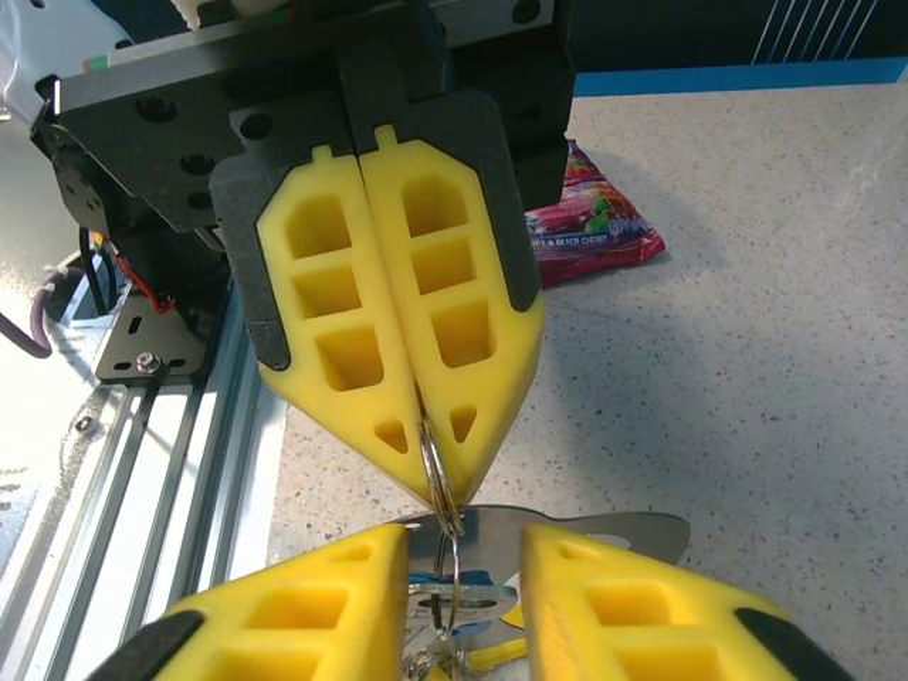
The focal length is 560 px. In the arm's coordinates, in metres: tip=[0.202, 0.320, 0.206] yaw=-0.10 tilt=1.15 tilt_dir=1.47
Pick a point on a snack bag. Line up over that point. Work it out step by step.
Snack bag: at (593, 230)
Spot straight below the gripper: below the picture
Error right in the picture ≈ 0.098 m
Error up in the picture ≈ 0.288 m
Picture right, in the arm's axes = (cos(yaw), sin(yaw)) = (cos(-0.10), sin(-0.10)) = (0.995, -0.100)
Picture up, in the arm's axes = (-sin(yaw), cos(yaw)) = (0.100, 0.995)
Move = error right * picture right + error up * picture up = 0.098 * (0.995, -0.100) + 0.288 * (0.100, 0.995) = (0.126, 0.277) m
New position = tip + move = (0.202, 0.320) + (0.126, 0.277) = (0.328, 0.597) m
Length of the move = sqrt(0.126^2 + 0.277^2) = 0.304 m
Lined up already (within 0.02 m)? 0.304 >= 0.02, so no
